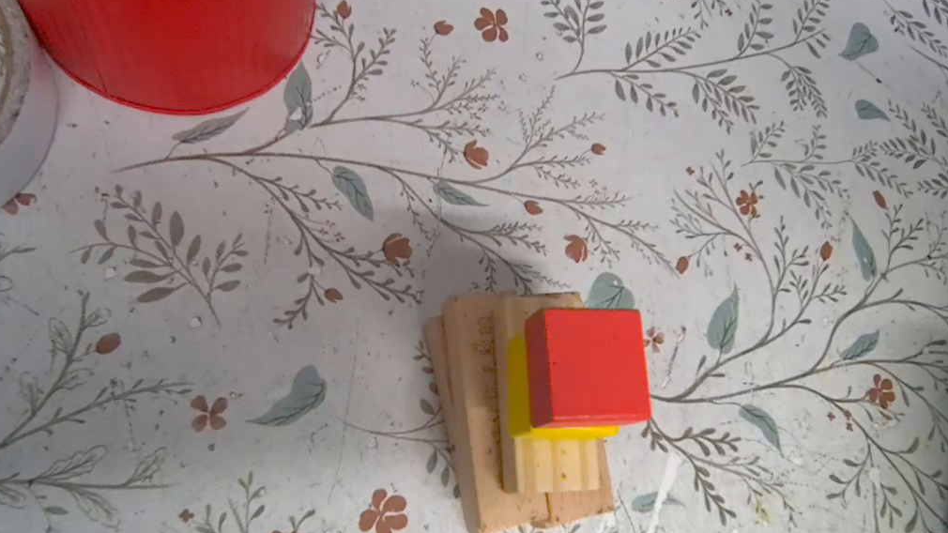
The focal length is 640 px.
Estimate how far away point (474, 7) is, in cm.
28.0
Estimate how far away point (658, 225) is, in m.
0.29
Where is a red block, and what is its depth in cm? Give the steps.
Position in the image: (586, 344)
Opposite edges: (583, 309), (591, 426)
Size in the image = sqrt((591 - 583)**2 + (426 - 309)**2) = 117 px
Actual size ~ 3.0 cm
Distance from the camera = focal length * actual size / size in the image = 640 * 3.0 / 117 = 16.4 cm
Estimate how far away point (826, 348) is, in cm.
30.1
